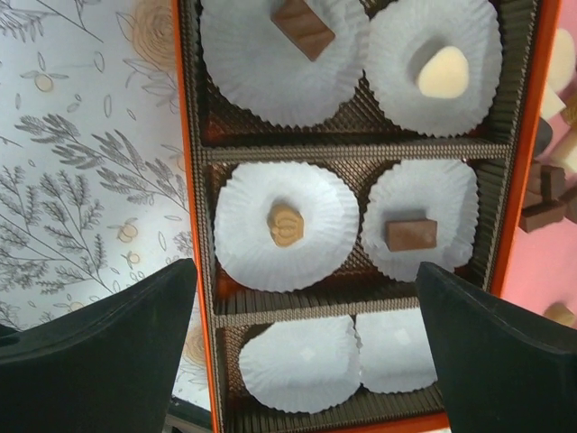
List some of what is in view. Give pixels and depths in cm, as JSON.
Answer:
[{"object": "orange box", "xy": [190, 135], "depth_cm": 20.4}]

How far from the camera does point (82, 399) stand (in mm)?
77

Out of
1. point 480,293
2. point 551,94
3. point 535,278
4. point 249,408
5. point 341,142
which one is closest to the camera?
point 480,293

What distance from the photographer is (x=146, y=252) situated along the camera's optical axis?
27.3cm

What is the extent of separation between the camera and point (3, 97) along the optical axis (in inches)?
9.14

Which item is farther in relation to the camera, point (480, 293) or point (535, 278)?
point (535, 278)

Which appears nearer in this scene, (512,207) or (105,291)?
(512,207)

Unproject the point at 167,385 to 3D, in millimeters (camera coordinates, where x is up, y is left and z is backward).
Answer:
(-52, 37, -121)

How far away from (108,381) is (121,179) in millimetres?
191

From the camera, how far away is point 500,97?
237 millimetres

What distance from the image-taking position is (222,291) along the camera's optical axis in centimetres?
26.4

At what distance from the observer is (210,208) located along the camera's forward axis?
238 mm

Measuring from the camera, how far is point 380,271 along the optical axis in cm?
28.1

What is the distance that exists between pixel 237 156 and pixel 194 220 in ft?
0.137

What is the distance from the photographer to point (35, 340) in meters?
0.077

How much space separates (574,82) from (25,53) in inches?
14.02

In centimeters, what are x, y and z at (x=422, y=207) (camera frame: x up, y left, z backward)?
(0.6, -9.5, -27.0)

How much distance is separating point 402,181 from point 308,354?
157 mm
